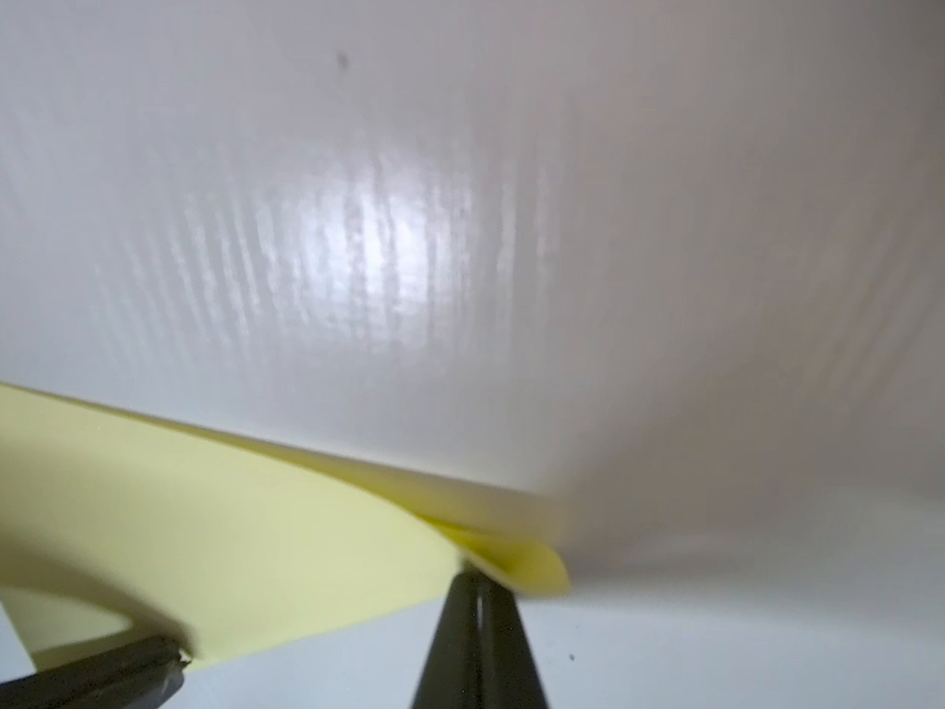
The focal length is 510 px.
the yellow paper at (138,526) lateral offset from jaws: left 7 cm
